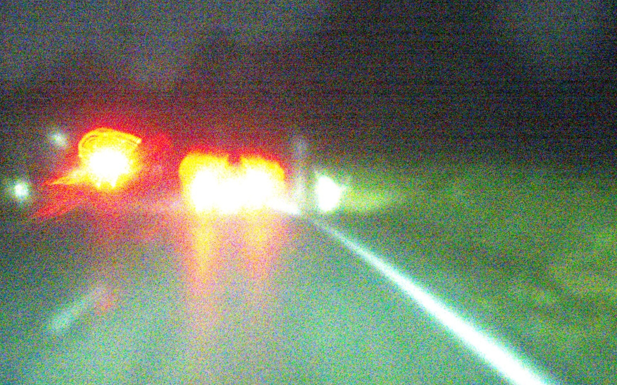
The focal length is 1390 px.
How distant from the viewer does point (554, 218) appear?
98.3 ft

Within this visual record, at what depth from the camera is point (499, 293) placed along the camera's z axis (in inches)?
644

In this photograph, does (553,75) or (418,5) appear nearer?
(553,75)

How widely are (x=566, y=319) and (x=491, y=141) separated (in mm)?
32872

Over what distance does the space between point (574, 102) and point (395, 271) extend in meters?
16.5

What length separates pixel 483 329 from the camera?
12.4 meters

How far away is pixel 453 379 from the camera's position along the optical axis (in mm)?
9744

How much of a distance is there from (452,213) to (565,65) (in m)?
5.65

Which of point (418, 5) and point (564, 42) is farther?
point (418, 5)

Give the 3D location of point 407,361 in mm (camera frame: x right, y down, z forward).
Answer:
(747, 1275, 10578)

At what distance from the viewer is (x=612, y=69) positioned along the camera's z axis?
107 feet

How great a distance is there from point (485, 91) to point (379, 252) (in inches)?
976

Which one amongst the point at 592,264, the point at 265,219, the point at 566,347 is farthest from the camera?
the point at 265,219

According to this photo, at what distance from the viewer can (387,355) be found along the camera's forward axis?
11.0 metres

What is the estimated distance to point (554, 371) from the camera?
9.27m

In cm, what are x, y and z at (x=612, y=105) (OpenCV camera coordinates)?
(652, -186, 2996)

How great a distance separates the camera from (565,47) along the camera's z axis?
118ft

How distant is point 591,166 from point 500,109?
47.5 feet

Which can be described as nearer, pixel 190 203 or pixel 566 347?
pixel 566 347

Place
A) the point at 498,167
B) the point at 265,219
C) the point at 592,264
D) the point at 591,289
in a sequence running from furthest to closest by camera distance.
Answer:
the point at 498,167, the point at 265,219, the point at 592,264, the point at 591,289

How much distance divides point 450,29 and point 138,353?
3678cm

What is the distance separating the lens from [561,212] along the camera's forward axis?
30031 millimetres

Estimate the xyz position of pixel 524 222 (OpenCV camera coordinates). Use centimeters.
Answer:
(494, 67, 3201)
